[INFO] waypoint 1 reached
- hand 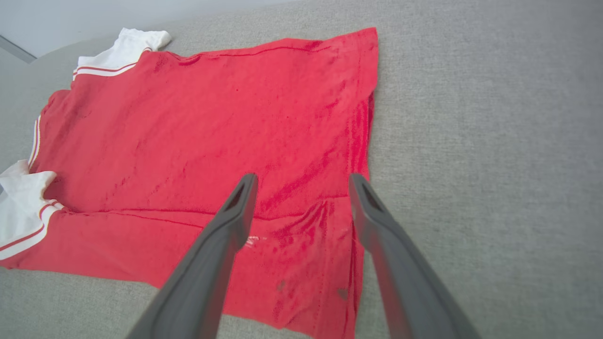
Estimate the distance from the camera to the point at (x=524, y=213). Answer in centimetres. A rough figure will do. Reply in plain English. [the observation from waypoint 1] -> The camera sees the point at (x=524, y=213) at a depth of 14 centimetres.
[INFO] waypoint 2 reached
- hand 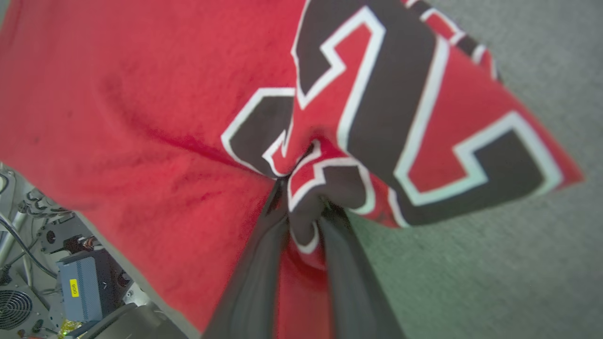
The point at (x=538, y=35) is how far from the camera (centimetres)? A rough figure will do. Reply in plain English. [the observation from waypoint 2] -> The distance between the lens and the point at (x=538, y=35) is 8 centimetres.
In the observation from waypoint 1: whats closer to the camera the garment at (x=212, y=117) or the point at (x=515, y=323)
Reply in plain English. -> The nearer to the camera, of the garment at (x=212, y=117) and the point at (x=515, y=323), is the point at (x=515, y=323).
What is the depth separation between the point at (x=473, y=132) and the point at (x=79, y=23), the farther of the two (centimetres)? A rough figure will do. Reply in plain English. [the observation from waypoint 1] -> Measured from the camera, the point at (x=79, y=23) sits behind the point at (x=473, y=132) by 39 centimetres.
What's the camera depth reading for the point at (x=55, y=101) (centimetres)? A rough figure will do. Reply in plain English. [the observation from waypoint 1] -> The depth of the point at (x=55, y=101) is 30 centimetres.
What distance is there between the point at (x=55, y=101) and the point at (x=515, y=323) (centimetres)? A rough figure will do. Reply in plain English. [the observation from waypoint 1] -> The estimated distance from the point at (x=515, y=323) to the point at (x=55, y=101) is 53 centimetres.
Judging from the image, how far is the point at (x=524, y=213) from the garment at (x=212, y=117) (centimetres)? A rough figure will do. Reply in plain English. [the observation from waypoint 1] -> Measured in 3D, the distance from the point at (x=524, y=213) to the garment at (x=212, y=117) is 26 centimetres.
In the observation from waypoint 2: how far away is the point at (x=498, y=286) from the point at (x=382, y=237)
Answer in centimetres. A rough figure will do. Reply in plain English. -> A straight line from the point at (x=382, y=237) to the point at (x=498, y=286) would be 5 centimetres long.
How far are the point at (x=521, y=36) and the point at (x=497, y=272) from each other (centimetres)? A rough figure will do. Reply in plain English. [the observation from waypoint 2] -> The straight-line distance between the point at (x=521, y=36) and the point at (x=497, y=272) is 9 centimetres.
